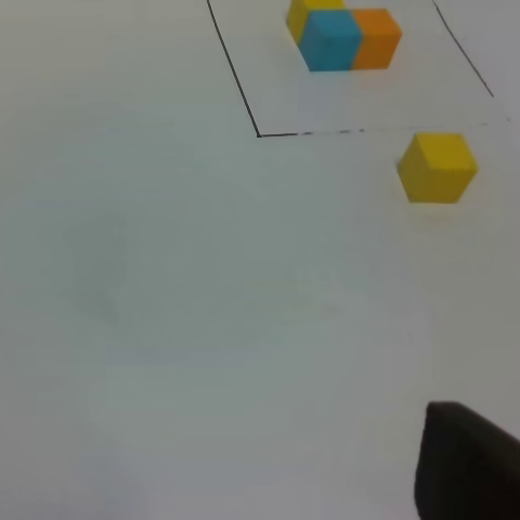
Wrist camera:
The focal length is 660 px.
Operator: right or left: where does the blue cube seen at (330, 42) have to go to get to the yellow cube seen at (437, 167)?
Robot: right
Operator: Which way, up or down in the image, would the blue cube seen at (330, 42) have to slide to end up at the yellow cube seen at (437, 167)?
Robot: down
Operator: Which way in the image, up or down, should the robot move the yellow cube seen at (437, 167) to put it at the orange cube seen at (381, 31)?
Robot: up
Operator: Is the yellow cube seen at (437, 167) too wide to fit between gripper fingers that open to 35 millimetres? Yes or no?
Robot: yes
